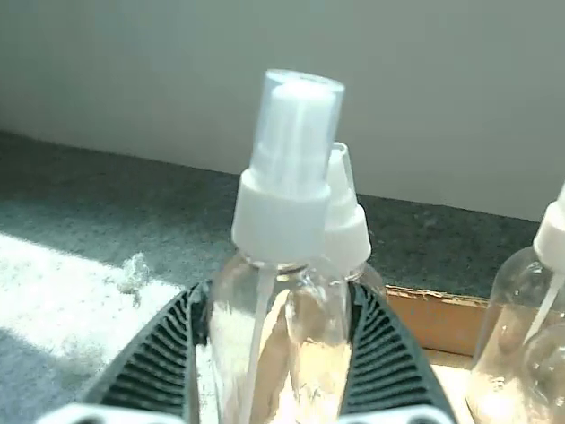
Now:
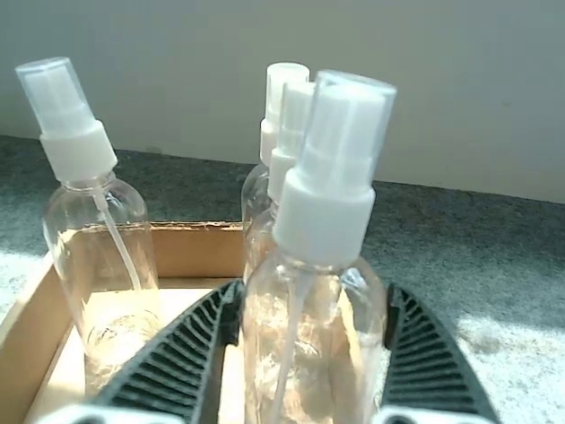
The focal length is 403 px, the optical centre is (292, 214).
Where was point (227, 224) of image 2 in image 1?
[448, 296]
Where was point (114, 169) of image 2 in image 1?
hidden
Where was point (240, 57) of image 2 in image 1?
[443, 89]
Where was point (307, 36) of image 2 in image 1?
[532, 62]
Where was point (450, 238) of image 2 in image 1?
out of view
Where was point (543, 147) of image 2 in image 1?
out of view
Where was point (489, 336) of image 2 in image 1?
out of view
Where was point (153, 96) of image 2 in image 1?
[339, 132]
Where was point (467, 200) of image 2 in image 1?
out of view
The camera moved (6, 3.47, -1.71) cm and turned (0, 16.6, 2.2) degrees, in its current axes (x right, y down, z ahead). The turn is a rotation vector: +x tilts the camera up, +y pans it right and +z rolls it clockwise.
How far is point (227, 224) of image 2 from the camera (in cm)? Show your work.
Same point in image 1: (448, 296)
Lens distortion: small
With the camera's turn undone = (448, 296) rotated by (0, -16.6, -2.2) degrees = (327, 287)
Parallax in x = 327 - 227 = 100 px
Pixels from centre = 327 - 292 = 35 px
Depth = (focal length × move right - pixels from centre × move ahead) / parallax = (403 × 6 - 35 × (-1.71)) / 100 = (2418 - (-59.85)) / 100 = 2477.85 / 100 = 24.8 cm
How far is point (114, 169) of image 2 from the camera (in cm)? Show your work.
Same point in image 1: hidden, so can't triangulate
Estimated depth ≈ 36.8 cm
